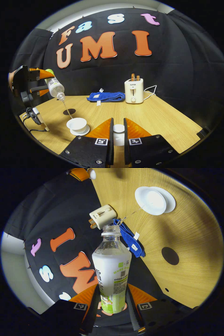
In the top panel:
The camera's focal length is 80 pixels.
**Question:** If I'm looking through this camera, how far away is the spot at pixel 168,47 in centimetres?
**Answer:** 45.4

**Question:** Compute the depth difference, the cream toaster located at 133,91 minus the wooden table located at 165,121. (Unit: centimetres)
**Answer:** 23.6

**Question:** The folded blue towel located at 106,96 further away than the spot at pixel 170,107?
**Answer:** Yes

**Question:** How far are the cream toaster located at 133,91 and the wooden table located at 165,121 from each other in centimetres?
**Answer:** 27.9

